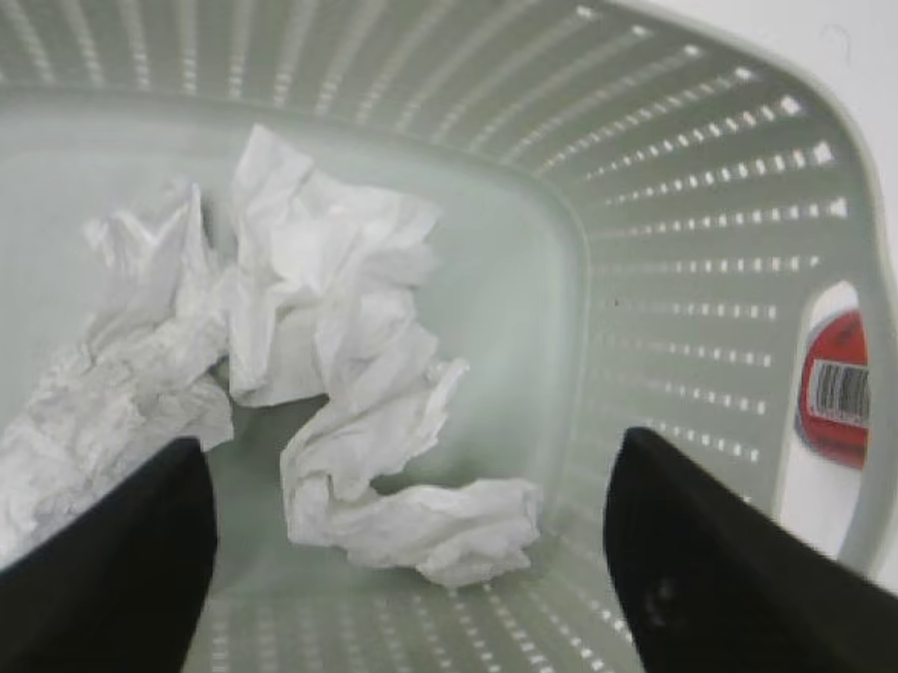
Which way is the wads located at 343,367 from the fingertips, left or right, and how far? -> 0.018m left.
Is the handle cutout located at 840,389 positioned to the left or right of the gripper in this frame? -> My answer: right.
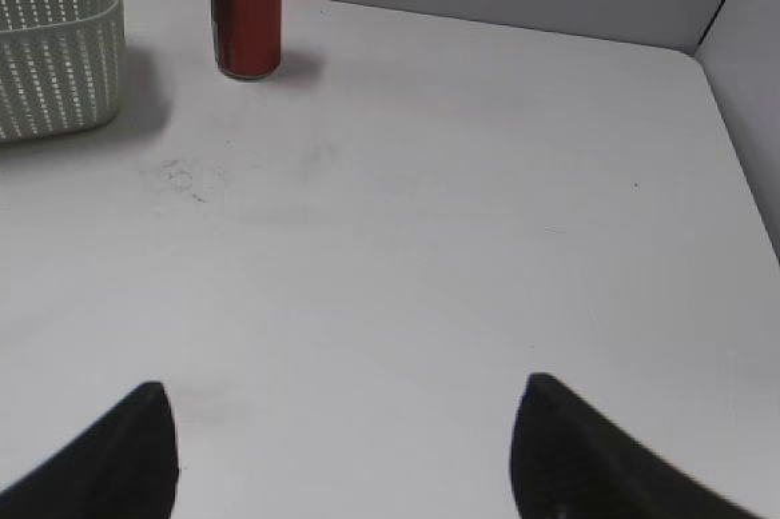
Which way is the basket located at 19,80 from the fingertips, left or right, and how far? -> 0.205m left.
